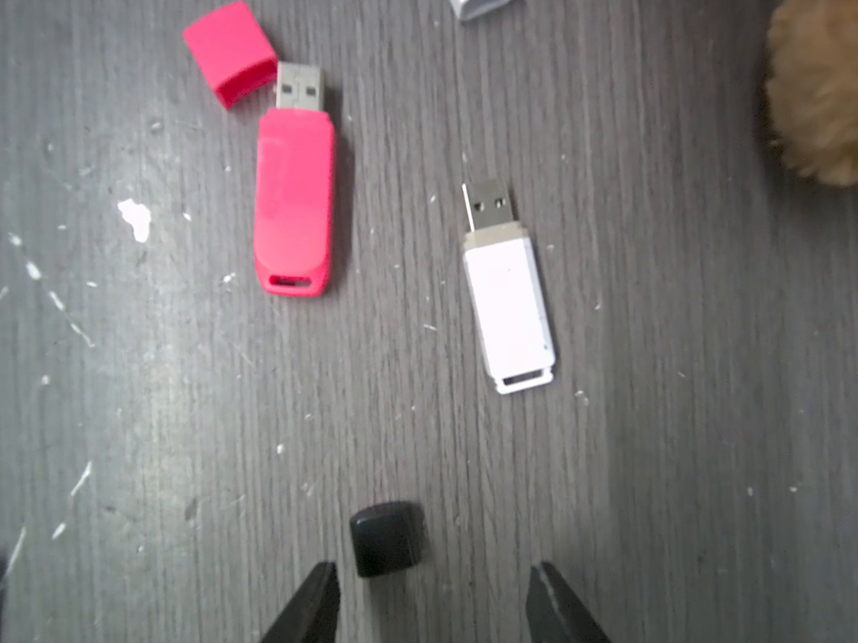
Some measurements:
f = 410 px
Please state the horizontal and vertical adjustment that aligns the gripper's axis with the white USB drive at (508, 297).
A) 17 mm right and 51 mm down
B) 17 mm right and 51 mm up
B
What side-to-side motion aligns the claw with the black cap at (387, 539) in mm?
15 mm left
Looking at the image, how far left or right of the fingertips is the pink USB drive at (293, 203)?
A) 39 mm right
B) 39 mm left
B
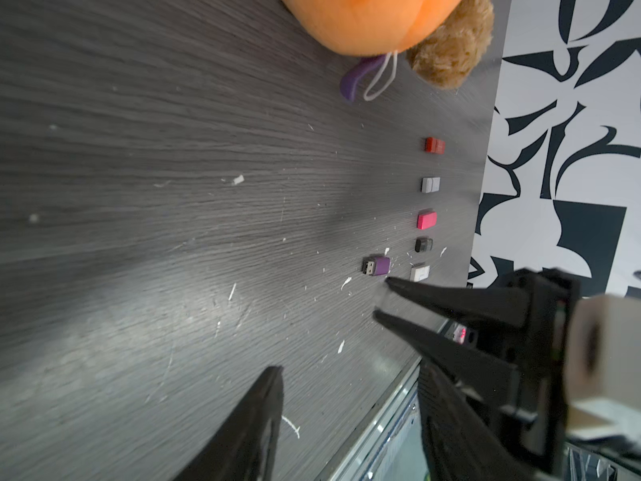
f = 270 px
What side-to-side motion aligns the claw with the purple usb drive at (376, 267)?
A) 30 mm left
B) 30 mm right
B
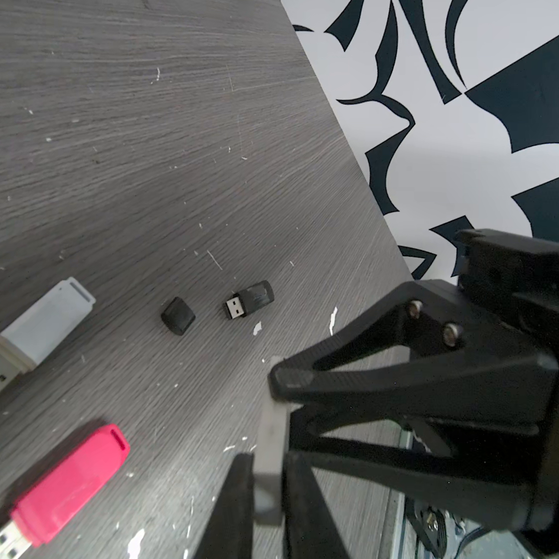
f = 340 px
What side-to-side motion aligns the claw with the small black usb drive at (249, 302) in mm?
10 mm left
